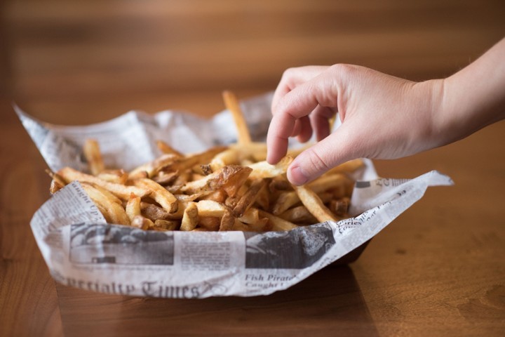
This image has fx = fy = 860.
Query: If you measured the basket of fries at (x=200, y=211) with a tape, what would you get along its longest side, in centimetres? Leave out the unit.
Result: 27.0
